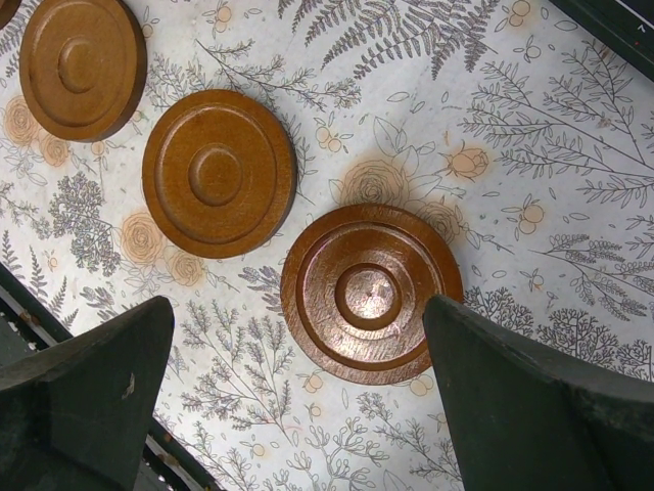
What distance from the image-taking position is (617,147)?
9.24 inches

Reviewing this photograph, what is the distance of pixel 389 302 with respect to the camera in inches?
10.44

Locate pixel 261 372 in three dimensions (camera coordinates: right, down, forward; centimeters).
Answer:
(-4.6, 8.8, 30.1)

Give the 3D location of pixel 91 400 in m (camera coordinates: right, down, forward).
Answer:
(-0.049, 0.032, 0.088)

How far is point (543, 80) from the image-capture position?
24.1 cm

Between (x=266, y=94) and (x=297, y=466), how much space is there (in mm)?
250

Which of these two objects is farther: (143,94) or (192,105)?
(143,94)

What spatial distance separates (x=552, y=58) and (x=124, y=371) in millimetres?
251

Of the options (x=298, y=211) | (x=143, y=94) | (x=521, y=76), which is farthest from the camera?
(x=143, y=94)

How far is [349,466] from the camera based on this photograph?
0.948ft

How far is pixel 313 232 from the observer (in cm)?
27.1

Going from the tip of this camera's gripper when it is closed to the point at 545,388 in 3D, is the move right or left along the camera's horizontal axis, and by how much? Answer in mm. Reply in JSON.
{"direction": "right", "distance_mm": 48}

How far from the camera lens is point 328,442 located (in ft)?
0.957

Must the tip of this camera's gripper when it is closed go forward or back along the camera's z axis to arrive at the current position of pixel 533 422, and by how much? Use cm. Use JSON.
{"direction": "back", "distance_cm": 6.7}

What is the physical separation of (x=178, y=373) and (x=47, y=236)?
0.513 ft

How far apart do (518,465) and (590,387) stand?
2.6 cm

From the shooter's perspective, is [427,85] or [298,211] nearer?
[427,85]

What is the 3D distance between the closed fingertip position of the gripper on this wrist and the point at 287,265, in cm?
13.0

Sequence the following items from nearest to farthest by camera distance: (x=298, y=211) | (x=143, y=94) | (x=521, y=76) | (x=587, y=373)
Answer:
(x=587, y=373), (x=521, y=76), (x=298, y=211), (x=143, y=94)

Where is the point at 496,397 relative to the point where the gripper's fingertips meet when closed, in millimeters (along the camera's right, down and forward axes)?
(46, 13, -52)

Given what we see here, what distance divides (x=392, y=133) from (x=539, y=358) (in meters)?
0.194

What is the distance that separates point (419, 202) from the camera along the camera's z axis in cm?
26.3

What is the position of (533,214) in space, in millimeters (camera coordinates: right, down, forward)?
(112, -17, 248)

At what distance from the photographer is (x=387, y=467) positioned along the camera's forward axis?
11.11 inches

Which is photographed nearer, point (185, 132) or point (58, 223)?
point (185, 132)

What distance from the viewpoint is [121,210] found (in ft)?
1.053
